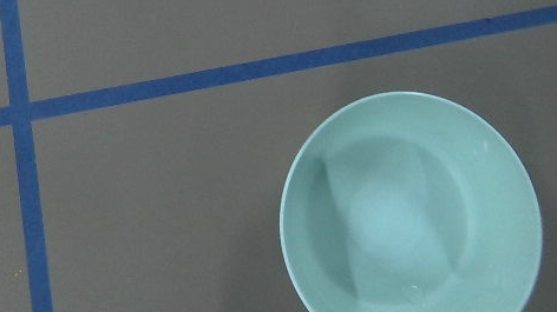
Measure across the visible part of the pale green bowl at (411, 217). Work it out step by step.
Physical span ≈ 12.6 cm
Edge pixels: (280, 225), (541, 225)
Span in the image = 541 - 280 = 261 px
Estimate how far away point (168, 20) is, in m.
0.312
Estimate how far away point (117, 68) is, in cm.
30.6
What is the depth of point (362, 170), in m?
0.298
